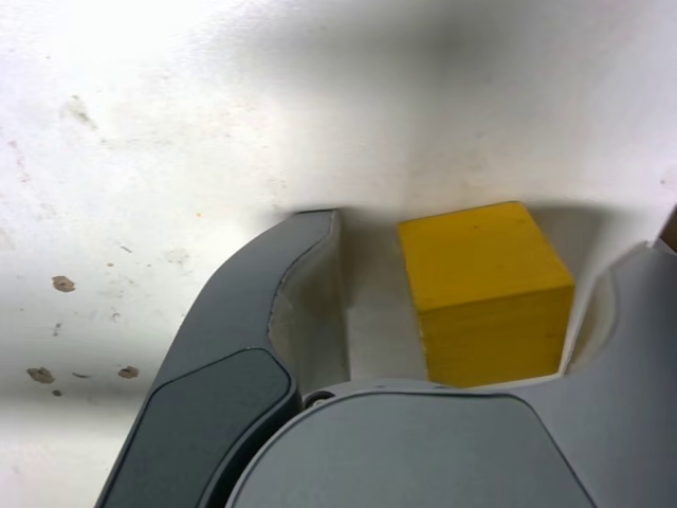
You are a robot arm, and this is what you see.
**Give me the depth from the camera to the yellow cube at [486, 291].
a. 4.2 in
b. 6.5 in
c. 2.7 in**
a

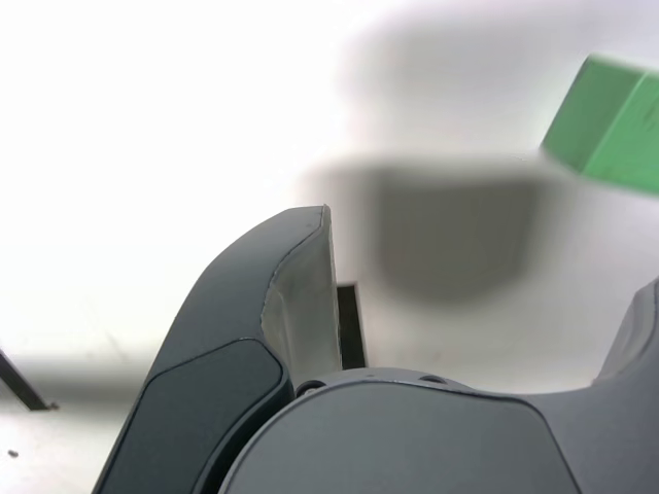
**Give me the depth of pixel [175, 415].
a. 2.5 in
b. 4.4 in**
a

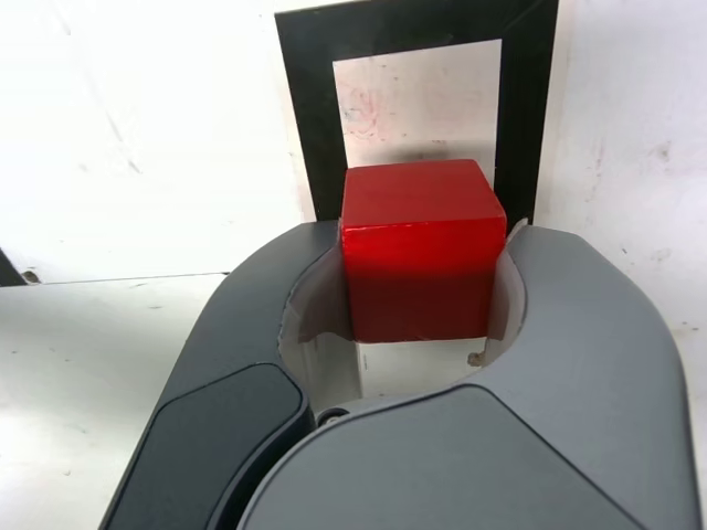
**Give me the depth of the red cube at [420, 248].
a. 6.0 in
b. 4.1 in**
b

